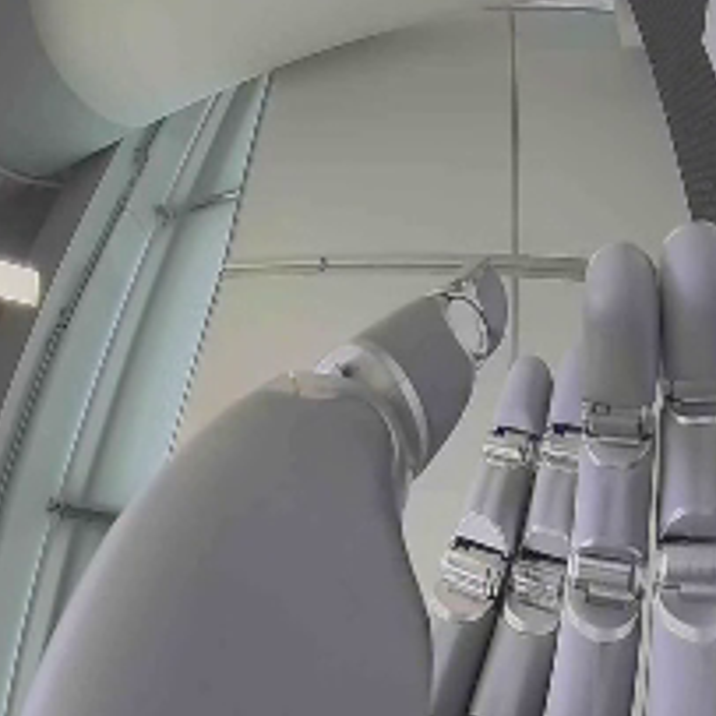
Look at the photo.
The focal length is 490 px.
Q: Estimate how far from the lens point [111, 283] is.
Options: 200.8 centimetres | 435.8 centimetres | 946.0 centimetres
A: 200.8 centimetres
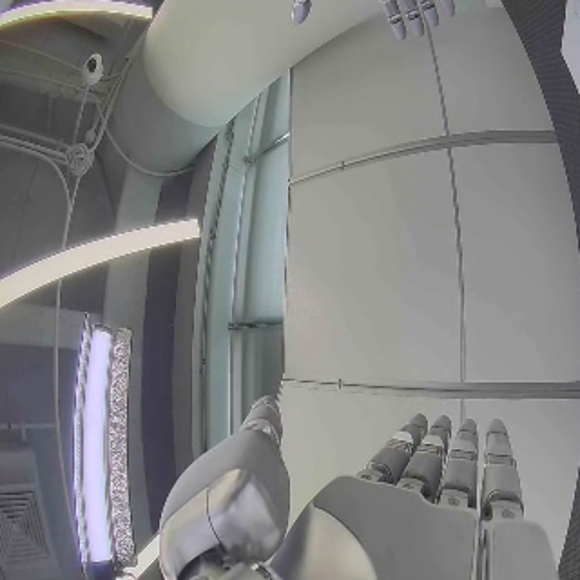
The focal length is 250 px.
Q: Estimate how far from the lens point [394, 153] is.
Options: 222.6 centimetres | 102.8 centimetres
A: 102.8 centimetres
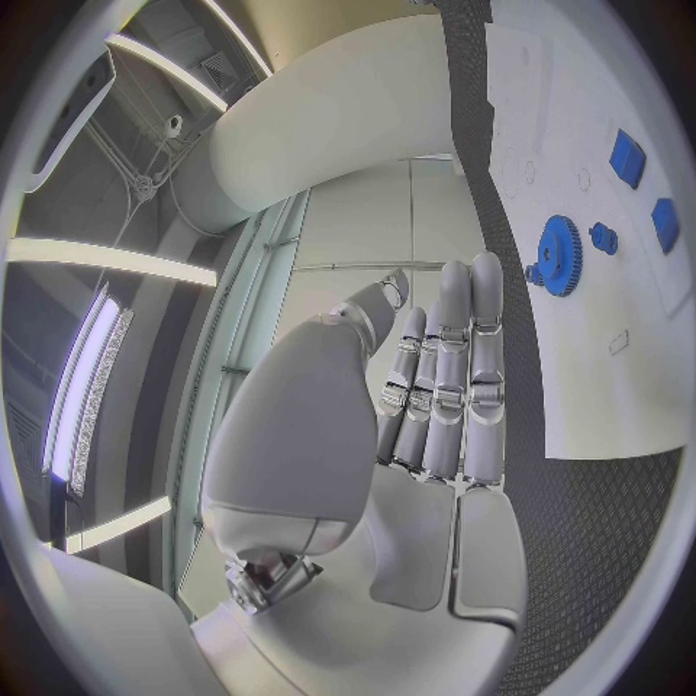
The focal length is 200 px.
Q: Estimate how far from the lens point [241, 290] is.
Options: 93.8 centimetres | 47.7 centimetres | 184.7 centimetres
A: 184.7 centimetres
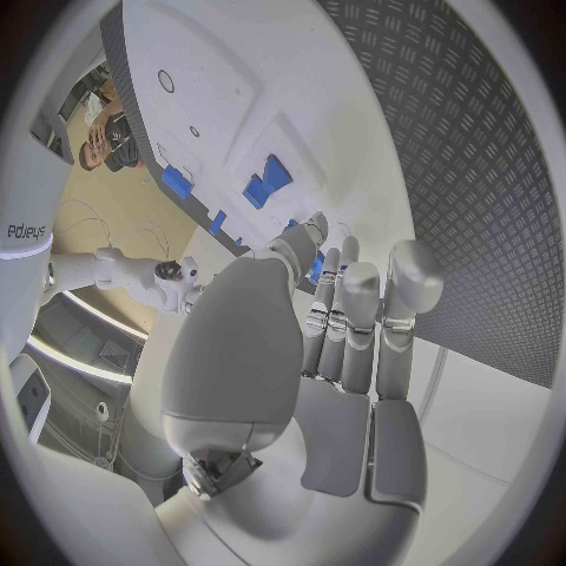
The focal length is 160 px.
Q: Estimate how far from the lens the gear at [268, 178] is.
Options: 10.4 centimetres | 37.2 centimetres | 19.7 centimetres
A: 10.4 centimetres
